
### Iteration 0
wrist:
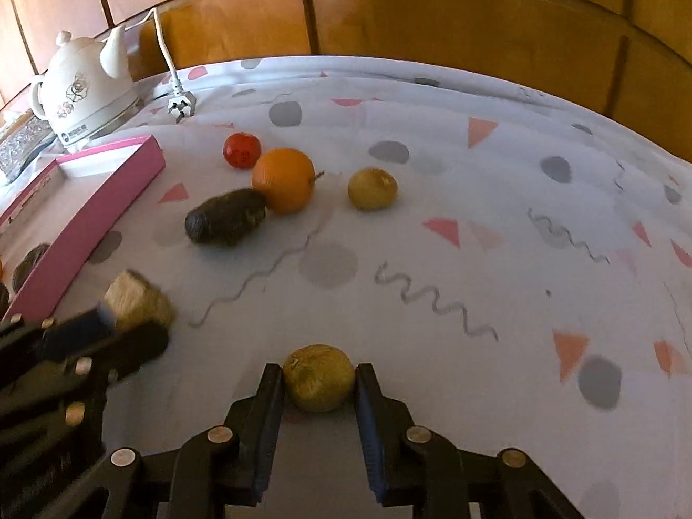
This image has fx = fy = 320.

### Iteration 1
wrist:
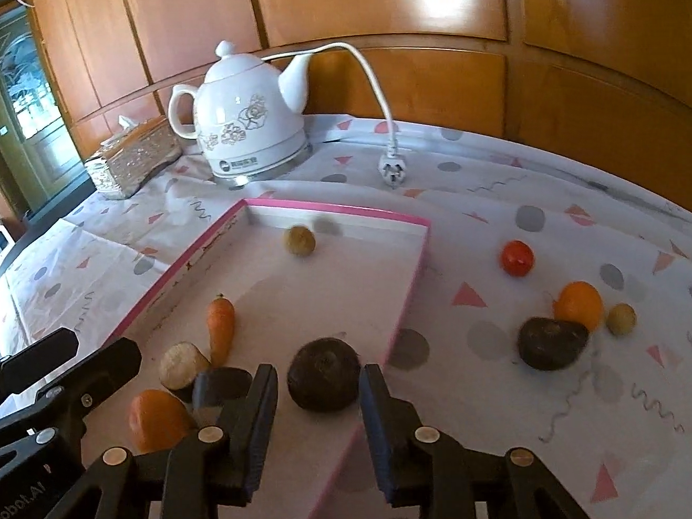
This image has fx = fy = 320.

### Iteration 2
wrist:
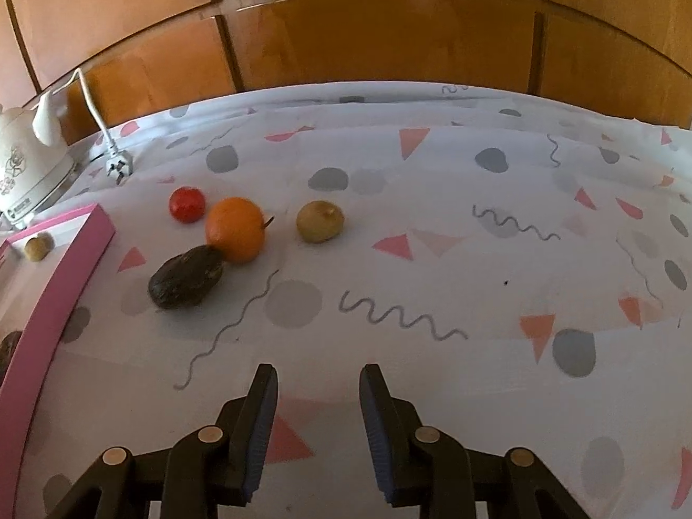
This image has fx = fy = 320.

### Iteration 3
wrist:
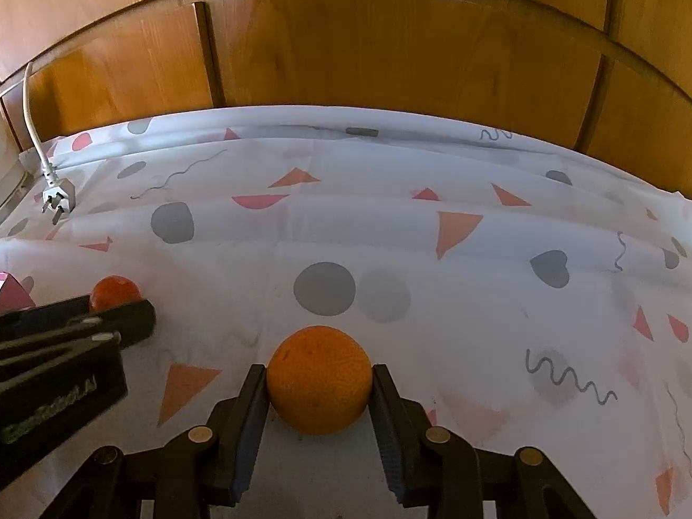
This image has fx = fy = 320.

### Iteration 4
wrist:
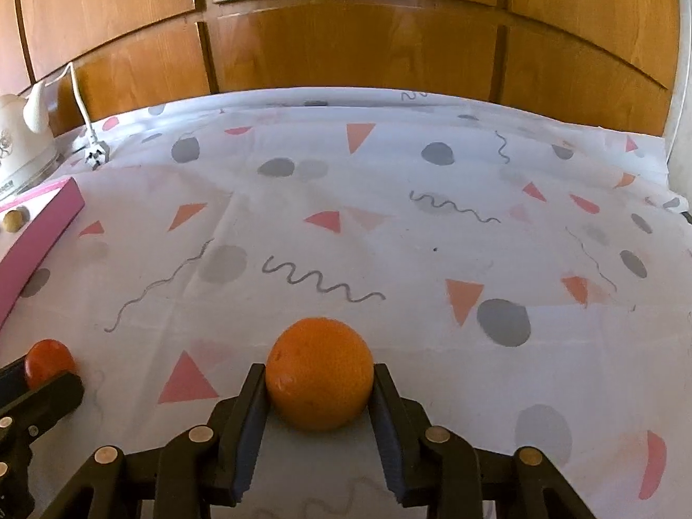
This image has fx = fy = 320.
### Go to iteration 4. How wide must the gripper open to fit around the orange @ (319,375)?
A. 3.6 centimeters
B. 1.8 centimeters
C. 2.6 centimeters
A

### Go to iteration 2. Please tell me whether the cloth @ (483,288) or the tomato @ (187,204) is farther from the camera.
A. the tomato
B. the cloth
A

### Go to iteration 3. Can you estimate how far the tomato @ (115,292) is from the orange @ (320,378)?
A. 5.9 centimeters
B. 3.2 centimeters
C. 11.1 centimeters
C

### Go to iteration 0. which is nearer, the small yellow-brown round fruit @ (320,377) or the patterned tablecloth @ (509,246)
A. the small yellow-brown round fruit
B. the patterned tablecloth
A

